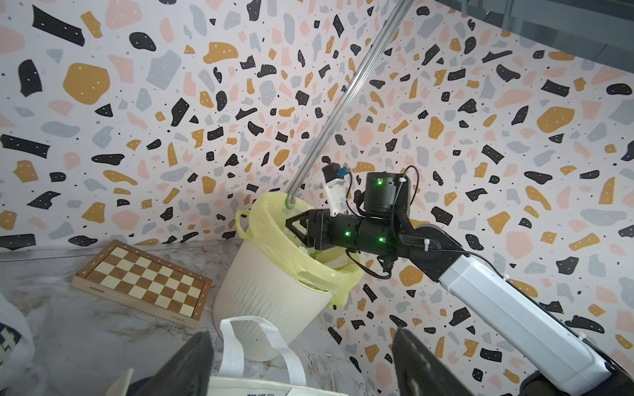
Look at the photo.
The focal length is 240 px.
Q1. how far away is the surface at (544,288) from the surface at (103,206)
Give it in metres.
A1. 0.994 metres

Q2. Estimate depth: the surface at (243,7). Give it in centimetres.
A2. 47.9 centimetres

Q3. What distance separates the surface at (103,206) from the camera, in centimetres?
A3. 48.7 centimetres

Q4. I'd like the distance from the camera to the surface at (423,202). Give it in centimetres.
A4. 70.9 centimetres

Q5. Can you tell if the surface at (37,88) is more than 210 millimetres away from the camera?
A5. Yep

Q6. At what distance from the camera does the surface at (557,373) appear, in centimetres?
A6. 29.9 centimetres

